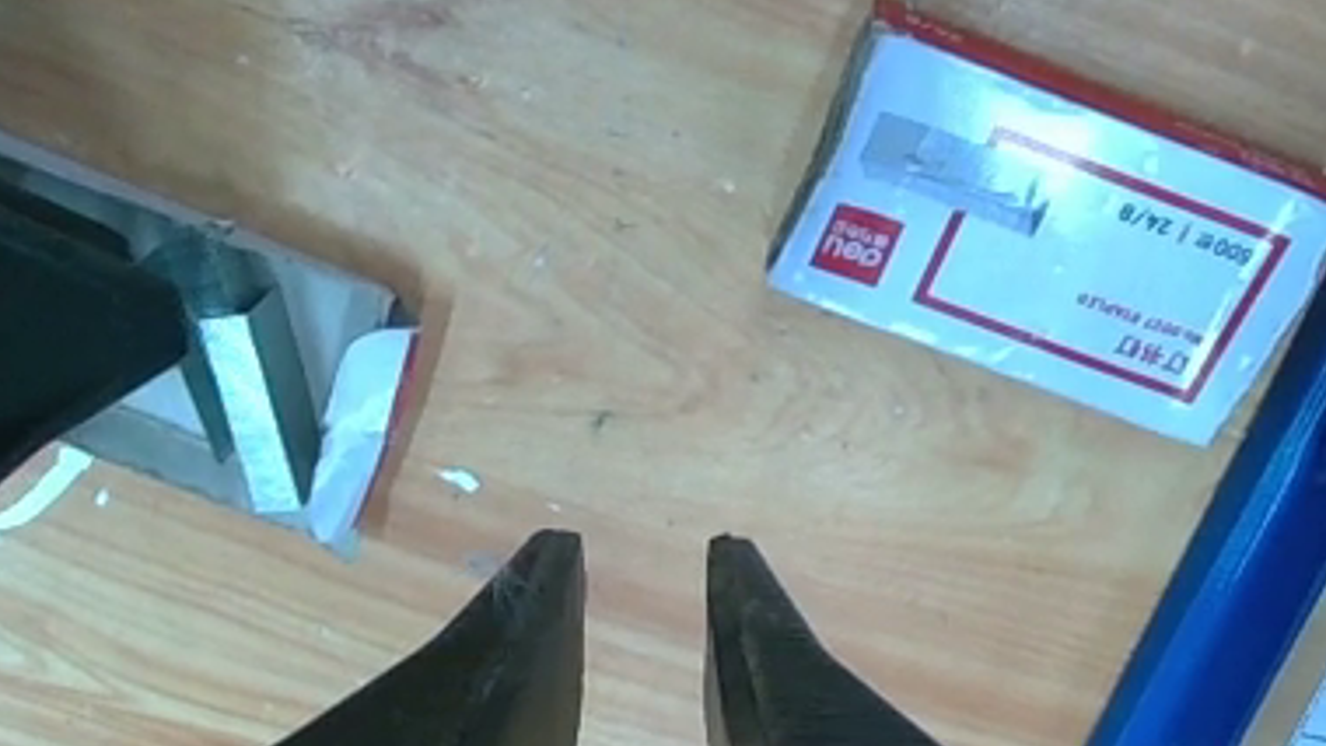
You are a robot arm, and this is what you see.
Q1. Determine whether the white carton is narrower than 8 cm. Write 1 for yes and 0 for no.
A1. 1

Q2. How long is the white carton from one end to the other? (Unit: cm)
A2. Approx. 6.8 cm

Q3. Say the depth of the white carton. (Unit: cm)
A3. Approx. 18.0 cm

